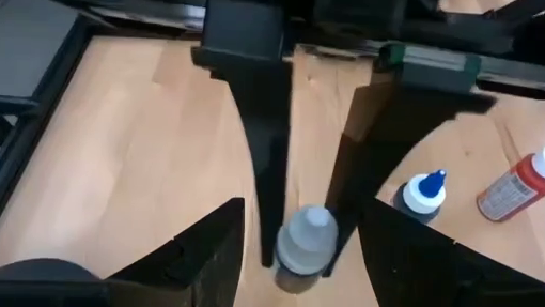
Q: Can you tell how far the surface at (472, 144) is from the camera in cm?
A: 40
Q: Depth of the surface at (357, 156) minus depth of the surface at (391, 231) in cm?
A: 3
Q: what depth is the surface at (260, 194) at
Report lengths in cm.
A: 11
Q: What's the camera depth reading for the surface at (166, 88) in cm?
A: 42
Q: Does the surface at (369, 300) appear closer to the camera than the surface at (309, 58) in this picture? Reply YES or NO.
A: YES
